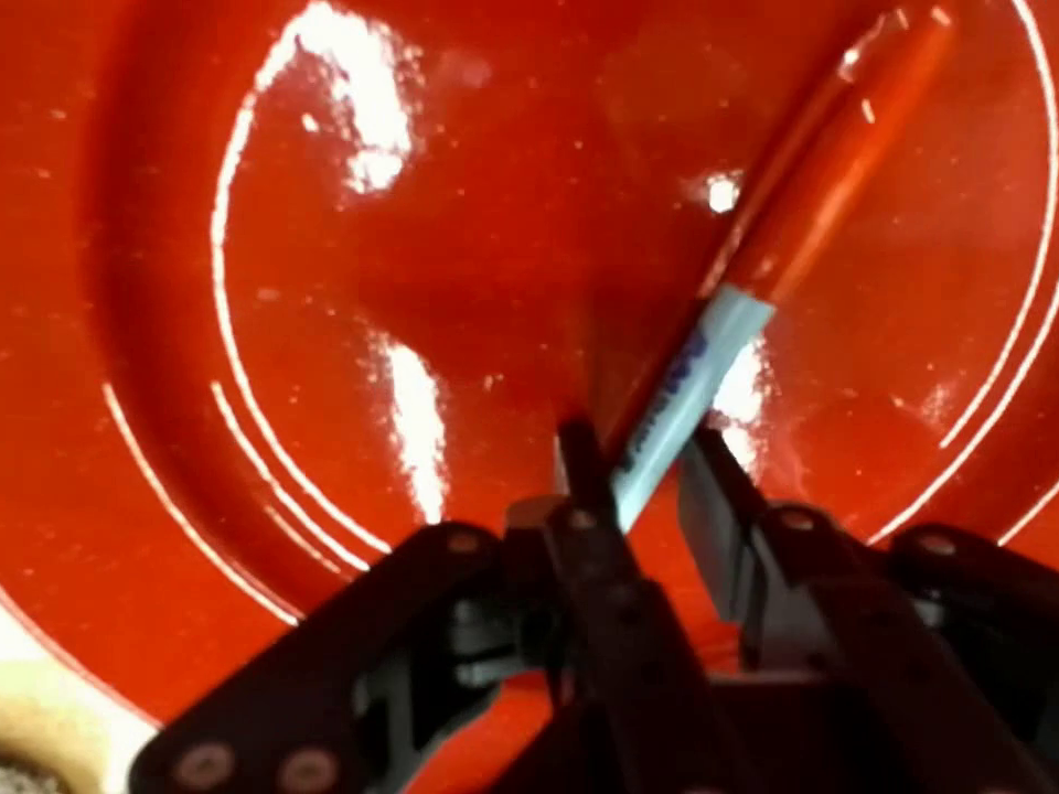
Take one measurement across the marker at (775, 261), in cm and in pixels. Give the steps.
Real size ≈ 1.6 cm
Edge pixels: (729, 231), (801, 279)
Apparent size = √((801 − 729)² + (279 − 231)²) = 87 px
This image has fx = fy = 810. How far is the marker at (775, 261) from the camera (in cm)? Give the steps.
Distance = focal length × real size ÷ apparent size = 810 × 1.6 ÷ 87 = 14.9 cm
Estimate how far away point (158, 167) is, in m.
0.134
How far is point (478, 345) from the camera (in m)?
0.155
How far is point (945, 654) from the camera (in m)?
0.090
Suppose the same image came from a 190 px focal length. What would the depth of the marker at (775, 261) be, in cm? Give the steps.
Distance = focal length × real size ÷ apparent size = 190 × 1.6 ÷ 87 = 3.5 cm
